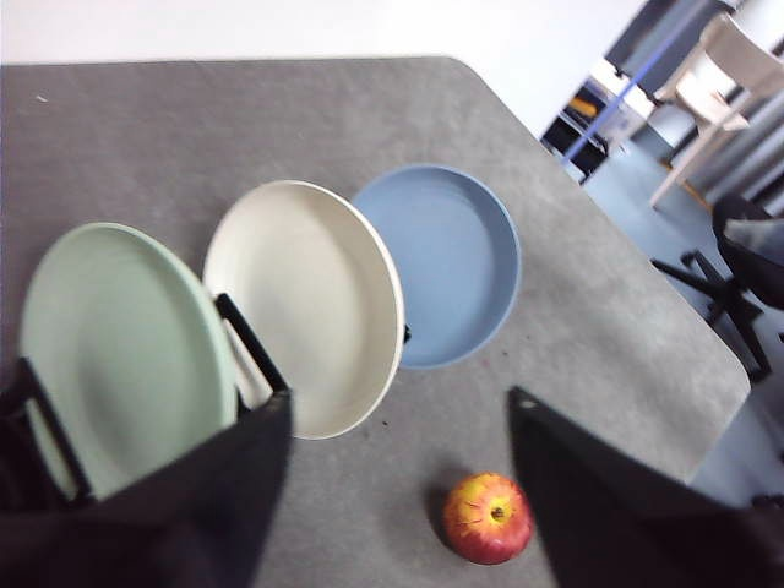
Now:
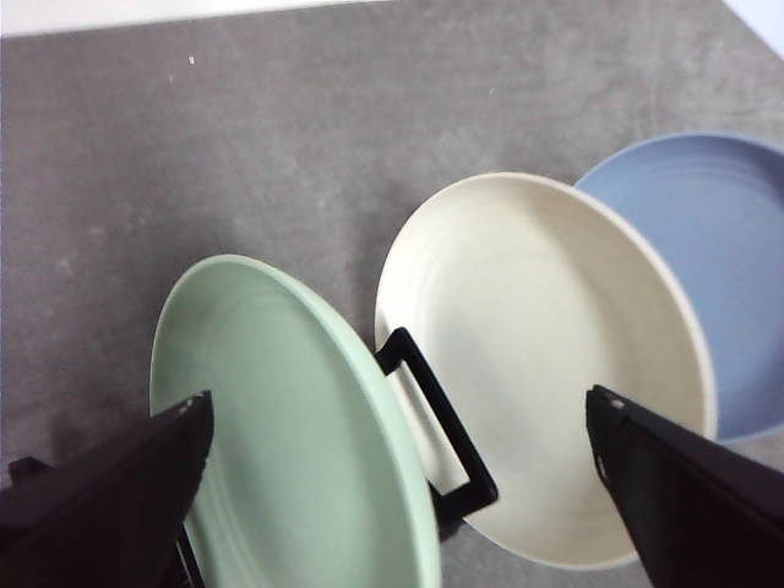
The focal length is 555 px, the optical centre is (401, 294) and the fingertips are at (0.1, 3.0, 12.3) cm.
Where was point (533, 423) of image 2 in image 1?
[316, 353]
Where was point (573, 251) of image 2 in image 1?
[337, 236]
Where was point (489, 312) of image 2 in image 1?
[286, 279]
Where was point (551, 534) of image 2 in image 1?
[328, 422]
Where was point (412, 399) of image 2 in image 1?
[232, 346]
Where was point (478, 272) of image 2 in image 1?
[277, 252]
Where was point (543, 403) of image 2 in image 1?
[322, 339]
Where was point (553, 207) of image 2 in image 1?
[321, 204]
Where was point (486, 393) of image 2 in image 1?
[286, 336]
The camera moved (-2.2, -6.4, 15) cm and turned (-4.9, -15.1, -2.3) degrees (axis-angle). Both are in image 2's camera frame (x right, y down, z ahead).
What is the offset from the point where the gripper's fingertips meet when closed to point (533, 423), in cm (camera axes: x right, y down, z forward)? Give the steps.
Same point in image 1: (316, 353)
Lens distortion: small
Corrected for the turn = (316, 353) rotated by (4.9, 15.1, 2.3) degrees = (462, 304)
Disparity in y = 304 - 423 = -119 px
Pixels from centre = 304 - 294 = 10 px
Depth = (focal length * move down - pixels from centre * move ahead) / disparity = (555 * (-6.4) - 10 * 15) / (-119) = (-3552 - 150) / (-119) = -3702 / (-119) = 31.1 cm
Right of the camera = (x - centre x) * depth / focal length = (533 - 401) * 31.1 / 555 = 7.4 cm
Down from the camera = (y - centre y) * depth / focal length = (423 - 294) * 31.1 / 555 = 7.2 cm
Offset = (right, down, depth) - fingertips = (7.4, 7.2, 31.1) - (0.1, 3.0, 12.3) = (7.3, 4.2, 18.8) cm
Is that point where the fingertips would close? no
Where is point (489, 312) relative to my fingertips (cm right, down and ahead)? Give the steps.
Same point in image 1: (286, 279)
Lens distortion: small
Corrected for the turn = (286, 279) rotated by (4.9, 15.1, 2.3) degrees = (435, 230)
Disparity in y = 230 - 312 = -82 px
Pixels from centre = 230 - 294 = -64 px
Depth = (focal length * move down - pixels from centre * move ahead) / disparity = (555 * (-6.4) - (-64) * 15) / (-82) = (-3552 - (-960)) / (-82) = -2592 / (-82) = 31.6 cm
Right of the camera = (x - centre x) * depth / focal length = (489 - 401) * 31.6 / 555 = 5.0 cm
Down from the camera = (y - centre y) * depth / focal length = (312 - 294) * 31.6 / 555 = 1.0 cm
Offset = (right, down, depth) - fingertips = (5.0, 1.0, 31.6) - (0.1, 3.0, 12.3) = (4.9, -2.0, 19.3) cm
Is that point where the fingertips would close? no
